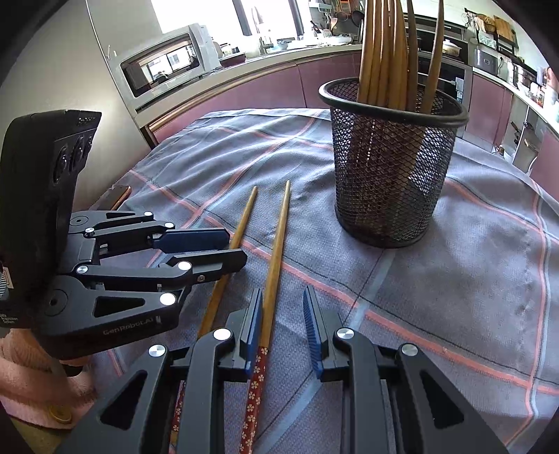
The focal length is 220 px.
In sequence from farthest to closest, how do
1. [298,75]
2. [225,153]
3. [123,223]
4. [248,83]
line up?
[298,75], [248,83], [225,153], [123,223]

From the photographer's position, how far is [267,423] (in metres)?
0.088

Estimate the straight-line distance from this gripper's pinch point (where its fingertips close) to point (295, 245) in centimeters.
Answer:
4.4

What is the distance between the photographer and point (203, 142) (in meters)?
0.306

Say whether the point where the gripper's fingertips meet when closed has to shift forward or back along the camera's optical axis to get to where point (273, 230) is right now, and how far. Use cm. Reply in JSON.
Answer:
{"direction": "forward", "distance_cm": 4.0}

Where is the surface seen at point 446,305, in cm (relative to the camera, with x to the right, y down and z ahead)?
(10.6, 4.0, 10.2)

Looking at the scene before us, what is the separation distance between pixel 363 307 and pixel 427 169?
0.087 m

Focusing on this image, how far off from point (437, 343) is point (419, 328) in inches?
0.65

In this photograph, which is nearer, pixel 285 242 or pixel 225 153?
pixel 285 242

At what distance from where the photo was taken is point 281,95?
30.05 inches

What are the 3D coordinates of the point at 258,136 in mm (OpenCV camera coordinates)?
(-31, -147, 273)

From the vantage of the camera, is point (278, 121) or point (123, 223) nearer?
point (123, 223)

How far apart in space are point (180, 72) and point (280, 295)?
868 mm

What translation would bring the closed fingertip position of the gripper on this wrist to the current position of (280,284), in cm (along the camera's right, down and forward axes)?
(-0.1, -0.8, 1.1)

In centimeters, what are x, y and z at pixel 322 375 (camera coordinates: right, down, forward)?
(1.5, 4.9, 6.7)

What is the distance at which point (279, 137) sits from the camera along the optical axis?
0.261m

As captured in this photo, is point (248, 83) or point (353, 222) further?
point (248, 83)

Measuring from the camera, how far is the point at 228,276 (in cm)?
15.2

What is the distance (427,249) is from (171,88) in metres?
0.892

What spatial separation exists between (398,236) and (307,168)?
0.388 ft

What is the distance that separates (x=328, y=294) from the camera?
128mm

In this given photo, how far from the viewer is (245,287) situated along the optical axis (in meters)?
0.144

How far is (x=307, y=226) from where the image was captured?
0.544 feet

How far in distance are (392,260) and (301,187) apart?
0.104 m

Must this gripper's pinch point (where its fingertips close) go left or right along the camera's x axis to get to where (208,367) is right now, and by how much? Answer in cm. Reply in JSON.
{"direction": "left", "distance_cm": 2.5}

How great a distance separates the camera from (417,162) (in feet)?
0.282

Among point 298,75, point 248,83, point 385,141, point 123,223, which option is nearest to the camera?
point 385,141
